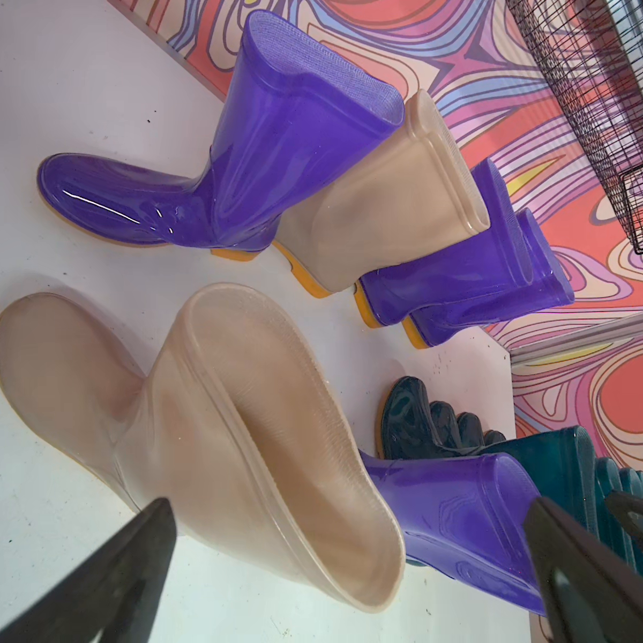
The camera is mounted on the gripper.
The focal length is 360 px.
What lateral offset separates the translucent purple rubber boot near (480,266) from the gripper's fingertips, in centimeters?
Right: 17 centimeters
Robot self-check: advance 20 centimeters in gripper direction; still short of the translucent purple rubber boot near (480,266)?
Yes
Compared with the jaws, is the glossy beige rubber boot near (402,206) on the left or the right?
Right
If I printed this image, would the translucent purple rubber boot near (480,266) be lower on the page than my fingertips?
No
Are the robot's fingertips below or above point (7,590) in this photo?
Above
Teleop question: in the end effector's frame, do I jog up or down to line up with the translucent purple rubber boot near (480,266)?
Down
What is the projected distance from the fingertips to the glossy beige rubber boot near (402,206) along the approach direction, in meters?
0.37 meters
